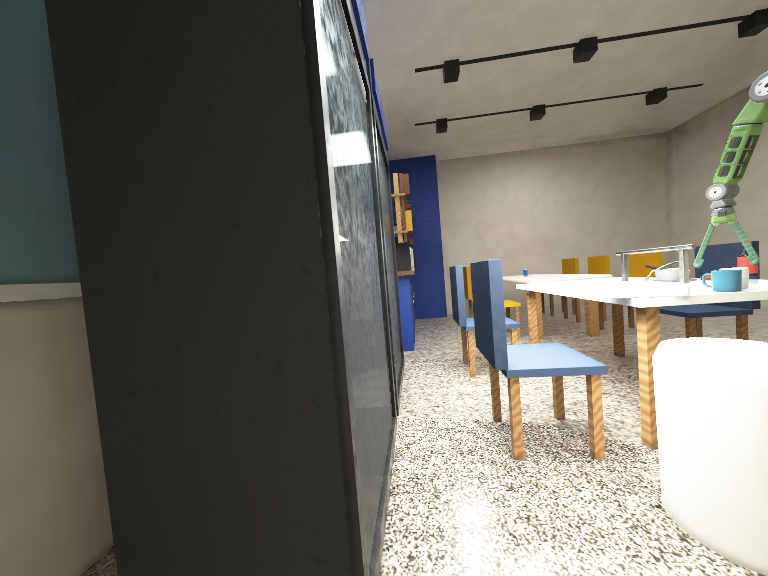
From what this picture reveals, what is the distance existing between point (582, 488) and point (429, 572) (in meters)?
0.732

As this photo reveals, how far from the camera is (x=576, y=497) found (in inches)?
44.81

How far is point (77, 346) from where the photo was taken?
1.023 meters

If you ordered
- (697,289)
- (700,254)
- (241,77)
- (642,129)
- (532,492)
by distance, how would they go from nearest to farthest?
(241,77) → (532,492) → (700,254) → (697,289) → (642,129)

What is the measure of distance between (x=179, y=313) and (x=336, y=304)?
1.251 feet

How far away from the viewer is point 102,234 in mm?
696

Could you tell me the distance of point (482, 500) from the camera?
3.809ft

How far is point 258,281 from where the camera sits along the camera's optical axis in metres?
0.658

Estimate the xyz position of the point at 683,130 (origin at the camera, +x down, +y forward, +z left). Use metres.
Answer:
(-2.819, 5.143, -5.360)

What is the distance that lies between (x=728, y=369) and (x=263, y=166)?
138.1cm

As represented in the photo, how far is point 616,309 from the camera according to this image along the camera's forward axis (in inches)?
104.87

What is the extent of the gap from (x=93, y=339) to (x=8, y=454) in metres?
0.528

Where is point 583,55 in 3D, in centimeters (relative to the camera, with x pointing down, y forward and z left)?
(-245.5, 303.4, -210.7)

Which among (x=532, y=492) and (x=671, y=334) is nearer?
(x=532, y=492)

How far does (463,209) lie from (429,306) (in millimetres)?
2135

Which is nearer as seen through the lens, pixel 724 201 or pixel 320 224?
pixel 320 224

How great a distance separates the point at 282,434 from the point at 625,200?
729.8 cm

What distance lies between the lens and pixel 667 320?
3.972 m

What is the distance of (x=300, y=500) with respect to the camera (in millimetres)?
675

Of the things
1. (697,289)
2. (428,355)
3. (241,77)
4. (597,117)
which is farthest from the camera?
(597,117)

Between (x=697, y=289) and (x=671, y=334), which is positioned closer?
(x=697, y=289)

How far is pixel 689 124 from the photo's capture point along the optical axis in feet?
16.491

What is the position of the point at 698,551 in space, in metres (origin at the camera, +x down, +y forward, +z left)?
(0.822, 0.897, -0.981)
